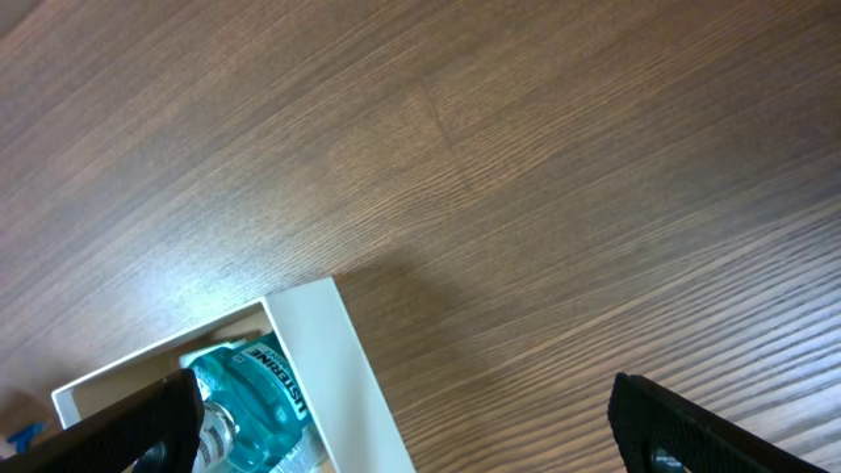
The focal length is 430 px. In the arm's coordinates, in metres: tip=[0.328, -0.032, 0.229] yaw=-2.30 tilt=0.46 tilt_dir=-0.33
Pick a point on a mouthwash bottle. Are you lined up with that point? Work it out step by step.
Mouthwash bottle: pixel (258, 427)
Going straight down, the gripper lands at: (476, 277)
Error right in the picture ≈ -0.110 m
Error up in the picture ≈ -0.073 m
Picture right, in the arm's axes = (cos(yaw), sin(yaw)) = (cos(-2.30), sin(-2.30)) = (-0.666, -0.746)
Picture up, in the arm's axes = (-sin(yaw), cos(yaw)) = (0.746, -0.666)
Move = error right · picture right + error up · picture up = -0.110 · (-0.666, -0.746) + (-0.073) · (0.746, -0.666) = (0.019, 0.131) m
New position = tip + move = (0.328, -0.032) + (0.019, 0.131) = (0.347, 0.099) m
Length of the move = √(0.019² + 0.131²) = 0.132 m
Lined up (within 0.02 m)? 0.132 ≥ 0.02, so no
